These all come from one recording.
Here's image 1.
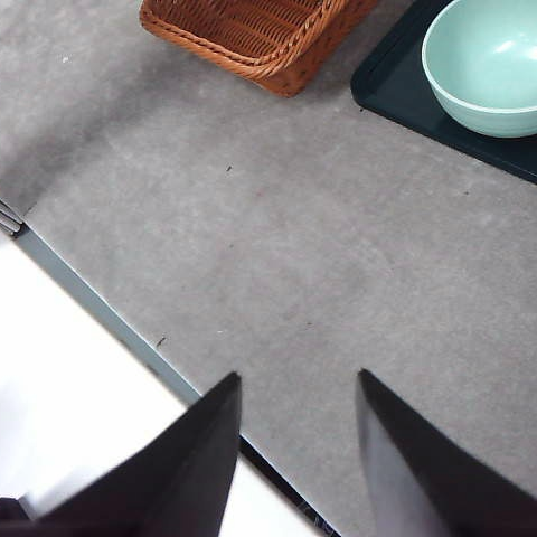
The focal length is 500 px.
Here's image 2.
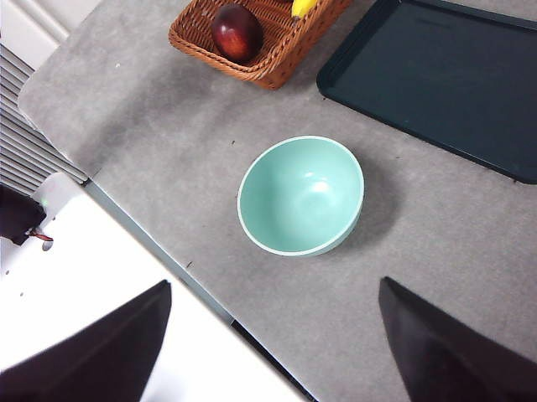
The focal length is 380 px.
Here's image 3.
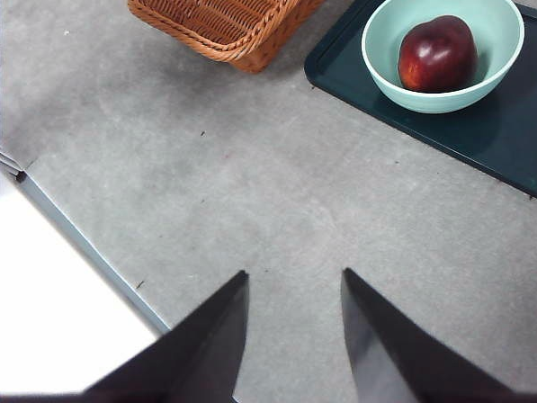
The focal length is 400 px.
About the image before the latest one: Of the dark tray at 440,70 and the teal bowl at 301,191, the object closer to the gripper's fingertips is the teal bowl.
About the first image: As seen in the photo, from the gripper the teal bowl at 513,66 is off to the right.
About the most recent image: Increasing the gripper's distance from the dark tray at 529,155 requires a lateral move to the left.
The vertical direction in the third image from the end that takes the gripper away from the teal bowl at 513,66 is down.
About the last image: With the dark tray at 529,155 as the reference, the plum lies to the left in the picture.
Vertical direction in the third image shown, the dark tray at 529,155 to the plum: up.
